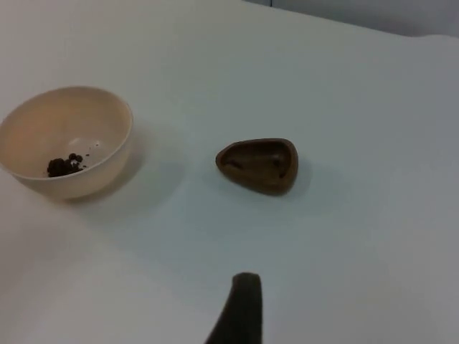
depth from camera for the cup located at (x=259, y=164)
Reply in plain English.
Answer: 520 millimeters, roughly.
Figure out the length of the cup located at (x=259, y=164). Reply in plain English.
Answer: It comes to about 92 millimeters.
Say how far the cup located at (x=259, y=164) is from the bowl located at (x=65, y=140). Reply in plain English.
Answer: They're about 241 millimeters apart.
